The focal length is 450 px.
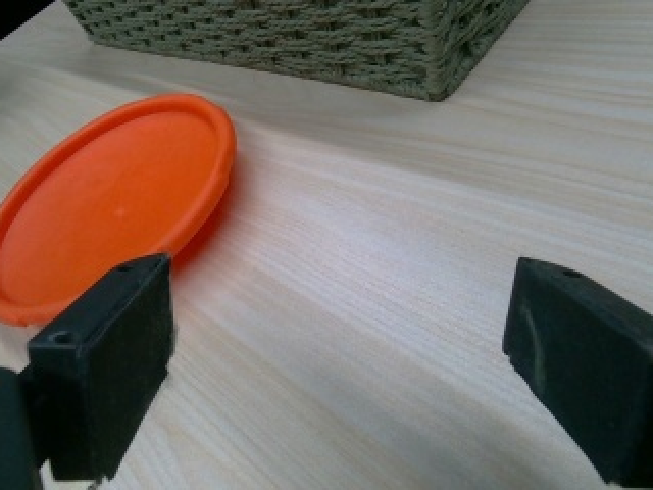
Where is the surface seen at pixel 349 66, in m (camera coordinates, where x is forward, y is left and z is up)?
(0.231, -0.012, 0.093)

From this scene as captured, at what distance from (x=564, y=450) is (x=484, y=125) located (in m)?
0.131

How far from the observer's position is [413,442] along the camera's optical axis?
131 millimetres

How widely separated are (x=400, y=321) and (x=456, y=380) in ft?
0.086

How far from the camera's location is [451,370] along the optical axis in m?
0.140

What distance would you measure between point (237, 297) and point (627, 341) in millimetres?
139

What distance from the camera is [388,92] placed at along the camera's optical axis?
229mm

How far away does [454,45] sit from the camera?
0.668 feet

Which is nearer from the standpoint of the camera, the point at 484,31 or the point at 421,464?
the point at 421,464

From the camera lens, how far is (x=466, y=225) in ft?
0.558

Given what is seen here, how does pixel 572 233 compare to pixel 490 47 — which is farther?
pixel 490 47

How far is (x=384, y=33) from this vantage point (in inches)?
8.01

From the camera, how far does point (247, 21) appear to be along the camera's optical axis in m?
0.255

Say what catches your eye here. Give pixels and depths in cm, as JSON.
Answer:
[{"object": "disc", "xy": [103, 205], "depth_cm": 23.8}]

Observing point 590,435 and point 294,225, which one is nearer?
point 590,435

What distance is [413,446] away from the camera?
13.0 cm

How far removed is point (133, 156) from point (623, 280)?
0.789ft

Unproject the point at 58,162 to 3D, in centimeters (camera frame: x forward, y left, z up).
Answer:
(26.1, 16.5, 5.1)
